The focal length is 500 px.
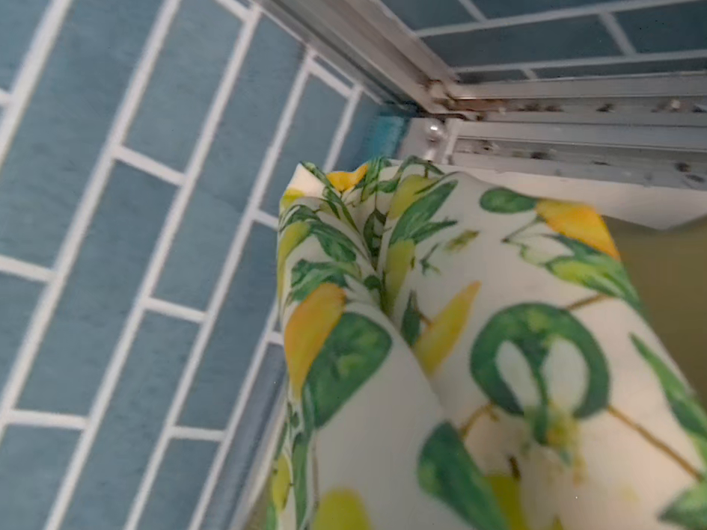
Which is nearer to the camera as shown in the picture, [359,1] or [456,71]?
[359,1]

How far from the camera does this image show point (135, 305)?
0.832 ft

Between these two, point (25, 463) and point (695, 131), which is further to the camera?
point (25, 463)

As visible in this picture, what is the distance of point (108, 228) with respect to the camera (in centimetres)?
23.7

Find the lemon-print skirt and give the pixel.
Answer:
[519,342]

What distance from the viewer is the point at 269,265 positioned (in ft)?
0.98

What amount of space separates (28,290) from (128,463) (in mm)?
102

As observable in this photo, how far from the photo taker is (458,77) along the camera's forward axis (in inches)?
12.47

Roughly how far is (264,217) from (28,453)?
0.15m

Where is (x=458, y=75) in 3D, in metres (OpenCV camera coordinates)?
(0.067, -0.114, 0.315)

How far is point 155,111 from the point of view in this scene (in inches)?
9.42

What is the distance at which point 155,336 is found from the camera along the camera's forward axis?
0.26 meters

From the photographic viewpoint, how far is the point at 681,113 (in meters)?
0.23

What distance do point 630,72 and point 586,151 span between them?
0.05 metres

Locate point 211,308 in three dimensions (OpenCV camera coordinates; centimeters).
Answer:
(-7.9, 2.2, 28.1)

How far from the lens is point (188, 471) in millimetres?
294

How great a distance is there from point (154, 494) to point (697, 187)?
11.70 inches
